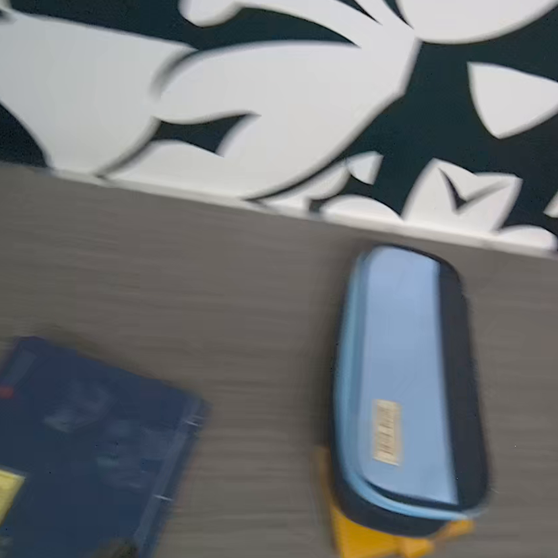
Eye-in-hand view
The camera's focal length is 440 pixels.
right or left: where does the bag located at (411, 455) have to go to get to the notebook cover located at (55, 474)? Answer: left
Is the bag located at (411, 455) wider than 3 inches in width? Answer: Yes
